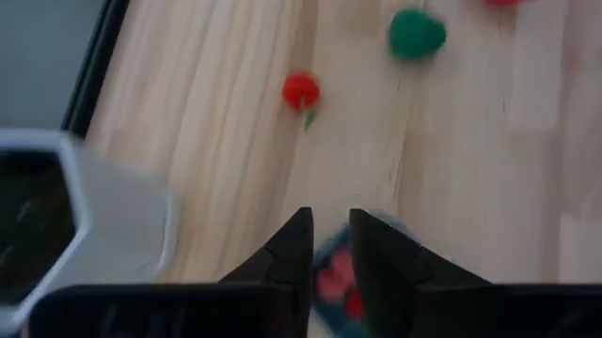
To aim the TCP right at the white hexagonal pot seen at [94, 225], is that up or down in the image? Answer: The answer is down.
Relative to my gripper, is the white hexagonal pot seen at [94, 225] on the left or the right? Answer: Left.
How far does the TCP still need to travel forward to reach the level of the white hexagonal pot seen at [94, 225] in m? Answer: About 0.082 metres, forward only.
